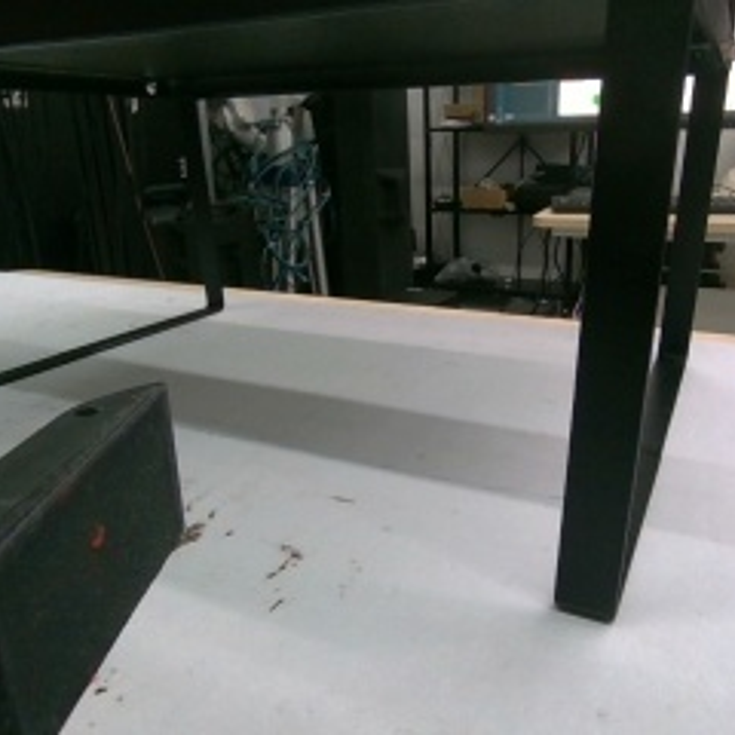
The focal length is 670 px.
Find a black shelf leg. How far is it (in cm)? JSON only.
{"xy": [607, 497], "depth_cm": 15.0}
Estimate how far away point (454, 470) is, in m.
0.234
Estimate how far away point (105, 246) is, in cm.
206.9
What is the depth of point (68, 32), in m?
0.177
